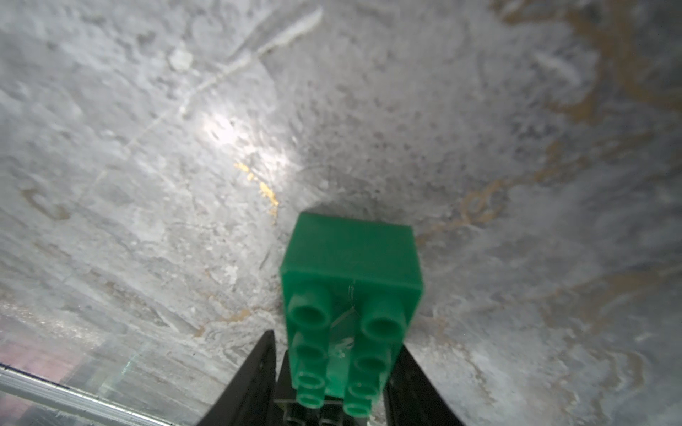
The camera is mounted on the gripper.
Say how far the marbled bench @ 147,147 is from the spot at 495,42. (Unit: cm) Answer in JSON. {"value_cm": 7.7}
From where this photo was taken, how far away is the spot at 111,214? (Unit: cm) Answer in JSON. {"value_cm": 7.5}
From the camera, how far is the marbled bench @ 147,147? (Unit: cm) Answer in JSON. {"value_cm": 6.0}
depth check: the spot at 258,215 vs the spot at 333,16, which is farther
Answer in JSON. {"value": "spot at 258,215"}
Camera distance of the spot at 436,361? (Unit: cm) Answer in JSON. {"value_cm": 9.8}
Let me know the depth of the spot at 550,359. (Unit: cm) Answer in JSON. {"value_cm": 8.7}
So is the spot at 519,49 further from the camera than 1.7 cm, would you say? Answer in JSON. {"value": true}
